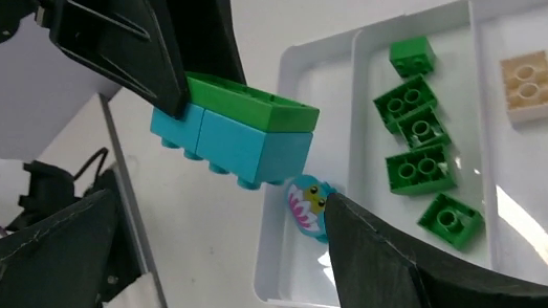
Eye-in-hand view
Q1. Left or right: which way must the jaws travel to line up with the peach brick near x=529, y=86?
A1. right

Q2. How far must the end effector move forward until its tips are level with the peach brick near x=529, y=86? A rough figure will do.
A2. approximately 15 cm

